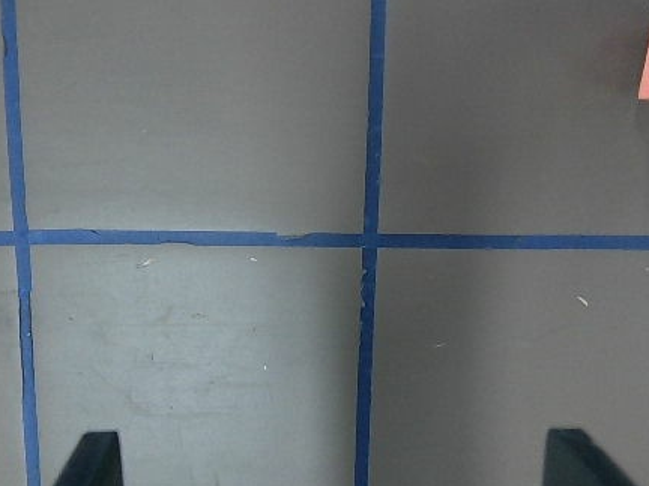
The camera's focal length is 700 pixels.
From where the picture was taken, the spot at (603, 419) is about 50.9 cm away.
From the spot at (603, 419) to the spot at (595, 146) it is 19.3 cm.
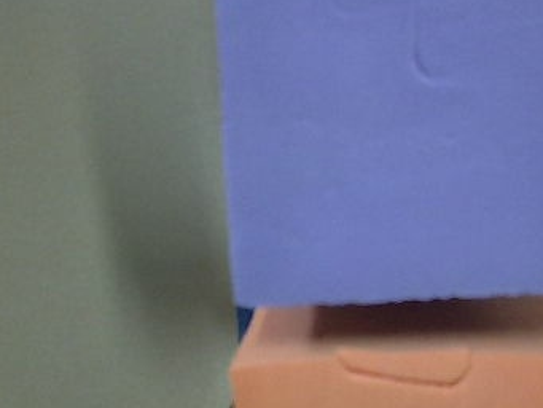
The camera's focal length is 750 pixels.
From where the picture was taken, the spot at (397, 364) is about 11.6 cm away.
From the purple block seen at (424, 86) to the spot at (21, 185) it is 10.8 cm.
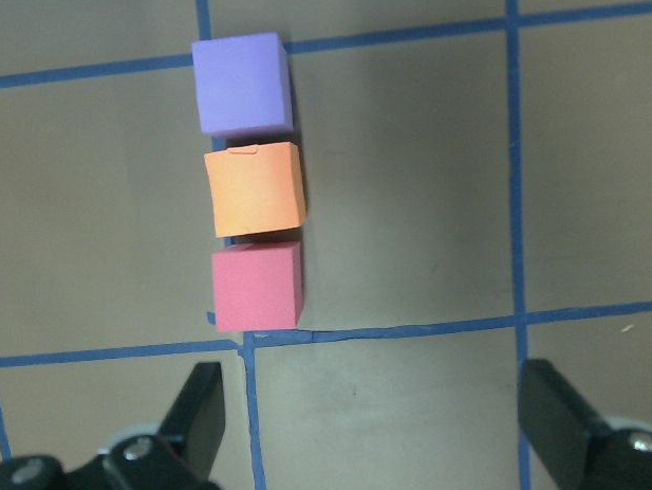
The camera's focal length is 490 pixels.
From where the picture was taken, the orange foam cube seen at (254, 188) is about 34.9 cm away.
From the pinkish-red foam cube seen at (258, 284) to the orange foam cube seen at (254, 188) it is 6.9 cm.
